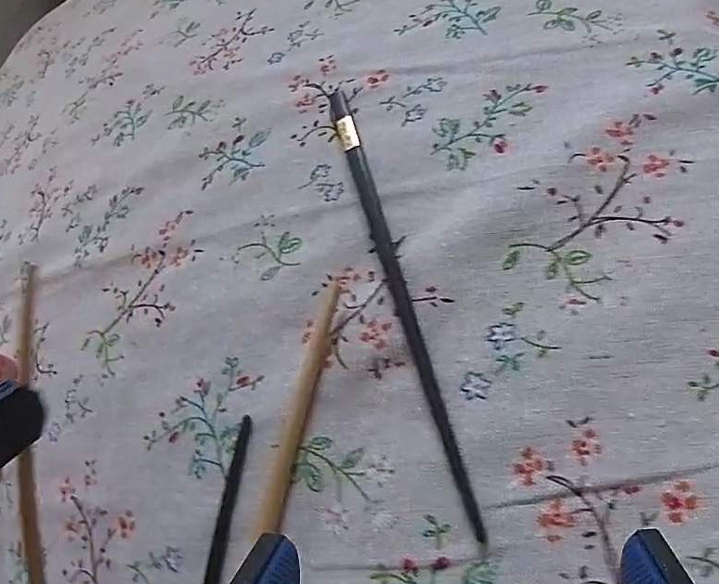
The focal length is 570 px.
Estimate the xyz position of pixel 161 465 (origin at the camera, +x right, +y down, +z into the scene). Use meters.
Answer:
(-0.080, 0.064, 0.209)

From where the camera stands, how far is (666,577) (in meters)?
0.080

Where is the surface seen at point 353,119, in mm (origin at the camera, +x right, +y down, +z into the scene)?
(-5, -76, 244)

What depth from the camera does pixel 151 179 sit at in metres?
0.287

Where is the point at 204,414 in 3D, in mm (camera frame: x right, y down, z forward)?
(-60, 45, 211)

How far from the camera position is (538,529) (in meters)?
0.145

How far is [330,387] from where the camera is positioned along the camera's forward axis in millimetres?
192

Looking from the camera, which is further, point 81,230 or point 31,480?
point 81,230

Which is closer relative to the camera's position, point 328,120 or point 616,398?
point 616,398

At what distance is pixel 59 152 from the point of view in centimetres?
34.8

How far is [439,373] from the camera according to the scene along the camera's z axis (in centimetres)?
17.9

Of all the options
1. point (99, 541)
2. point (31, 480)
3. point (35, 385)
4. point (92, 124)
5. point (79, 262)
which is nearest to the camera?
point (99, 541)

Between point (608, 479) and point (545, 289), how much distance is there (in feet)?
0.212

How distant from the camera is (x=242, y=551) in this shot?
17.9 cm

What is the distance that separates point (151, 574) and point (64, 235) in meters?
0.202

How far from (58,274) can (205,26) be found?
0.180 meters

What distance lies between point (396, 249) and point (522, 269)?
0.047 metres

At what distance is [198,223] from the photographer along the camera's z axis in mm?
258

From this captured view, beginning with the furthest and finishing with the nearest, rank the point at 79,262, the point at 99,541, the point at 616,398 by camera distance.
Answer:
the point at 79,262 → the point at 99,541 → the point at 616,398

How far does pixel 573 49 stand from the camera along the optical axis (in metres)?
0.222

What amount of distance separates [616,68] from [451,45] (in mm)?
77

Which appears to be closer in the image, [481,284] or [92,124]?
[481,284]

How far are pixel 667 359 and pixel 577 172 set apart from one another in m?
0.076
